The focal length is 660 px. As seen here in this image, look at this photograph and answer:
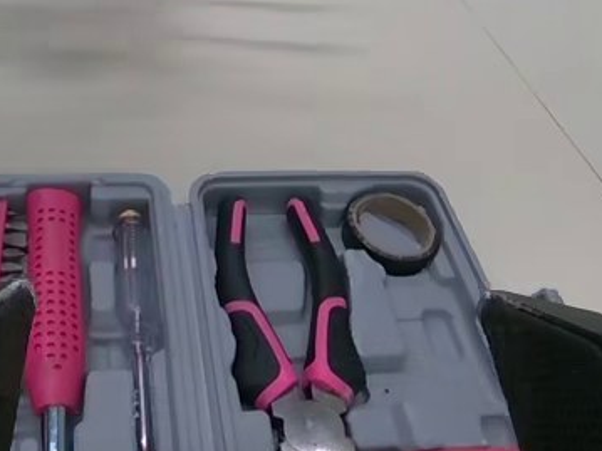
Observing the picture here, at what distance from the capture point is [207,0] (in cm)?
41.7

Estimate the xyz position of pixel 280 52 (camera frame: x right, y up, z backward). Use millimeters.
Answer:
(-13, 102, -394)

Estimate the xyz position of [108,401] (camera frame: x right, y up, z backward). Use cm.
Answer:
(-6.5, -5.9, -21.1)

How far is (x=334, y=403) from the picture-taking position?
0.755 ft

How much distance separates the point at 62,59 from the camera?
352mm

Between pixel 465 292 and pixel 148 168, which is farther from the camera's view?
pixel 148 168

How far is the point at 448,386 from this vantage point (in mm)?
249

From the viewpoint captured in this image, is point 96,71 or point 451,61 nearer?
point 96,71

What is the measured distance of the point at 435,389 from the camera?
0.247 m

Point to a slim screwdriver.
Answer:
[138, 371]

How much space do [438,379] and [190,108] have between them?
0.187m

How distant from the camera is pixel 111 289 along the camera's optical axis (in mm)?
248

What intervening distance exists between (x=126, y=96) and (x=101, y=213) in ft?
0.310

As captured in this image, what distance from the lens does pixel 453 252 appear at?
29.0cm

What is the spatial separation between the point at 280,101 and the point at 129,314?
16.7 cm

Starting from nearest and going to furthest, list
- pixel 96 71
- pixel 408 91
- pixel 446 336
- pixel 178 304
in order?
pixel 178 304, pixel 446 336, pixel 96 71, pixel 408 91

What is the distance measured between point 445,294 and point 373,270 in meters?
0.032

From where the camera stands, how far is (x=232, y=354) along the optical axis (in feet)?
0.773
